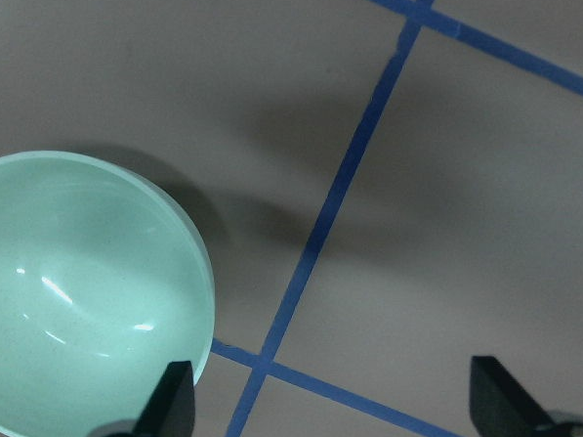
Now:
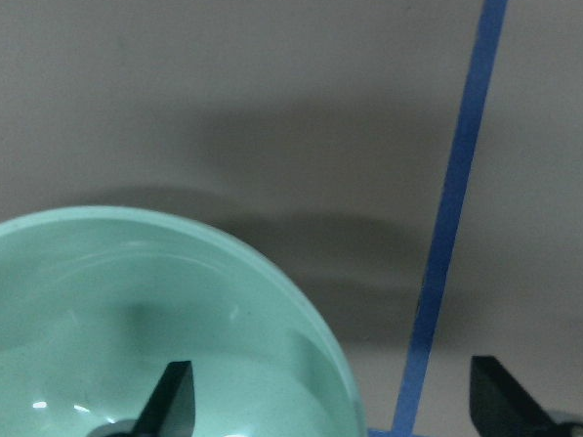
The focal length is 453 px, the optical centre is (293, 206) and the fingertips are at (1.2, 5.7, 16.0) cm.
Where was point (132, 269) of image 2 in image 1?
[96, 198]
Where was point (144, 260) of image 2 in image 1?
[105, 194]
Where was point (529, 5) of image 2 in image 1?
[413, 77]
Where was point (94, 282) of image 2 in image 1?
[73, 204]
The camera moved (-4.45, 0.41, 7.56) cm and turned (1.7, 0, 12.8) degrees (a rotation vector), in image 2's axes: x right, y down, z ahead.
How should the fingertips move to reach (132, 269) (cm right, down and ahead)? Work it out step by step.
Same point in image 1: (96, 198)
Lens distortion: small
With the camera's turn undone = (96, 198) rotated by (-1.7, 0, -12.8) degrees = (100, 255)
Parallax in x = 100 - 132 = -32 px
Pixels from centre = 100 - 293 = -193 px
Depth = (focal length × move right - pixels from centre × move ahead) / parallax = (453 × (-4.45) - (-193) × 7.56) / (-32) = (-2015.85 - (-1459.08)) / (-32) = -556.77 / (-32) = 17.4 cm
Right of the camera = (x - centre x) × depth / focal length = (132 - 293) × 17.4 / 453 = -6.2 cm
Down from the camera = (y - centre y) × depth / focal length = (269 - 206) × 17.4 / 453 = 2.4 cm
Offset = (right, down, depth) - fingertips = (-6.2, 2.4, 17.4) - (1.2, 5.7, 16.0) = (-7.4, -3.3, 1.4) cm
Between the fingers? no
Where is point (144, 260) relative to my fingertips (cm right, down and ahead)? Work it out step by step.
Same point in image 1: (105, 194)
Lens distortion: small
With the camera's turn undone = (105, 194) rotated by (-1.7, 0, -12.8) degrees = (108, 249)
Parallax in x = 108 - 144 = -36 px
Pixels from centre = 108 - 293 = -185 px
Depth = (focal length × move right - pixels from centre × move ahead) / parallax = (453 × (-4.45) - (-185) × 7.56) / (-36) = (-2015.85 - (-1398.6)) / (-36) = -617.25 / (-36) = 17.1 cm
Right of the camera = (x - centre x) × depth / focal length = (144 - 293) × 17.1 / 453 = -5.6 cm
Down from the camera = (y - centre y) × depth / focal length = (260 - 206) × 17.1 / 453 = 2.0 cm
Offset = (right, down, depth) - fingertips = (-5.6, 2.0, 17.1) - (1.2, 5.7, 16.0) = (-6.8, -3.7, 1.1) cm
Between the fingers? no
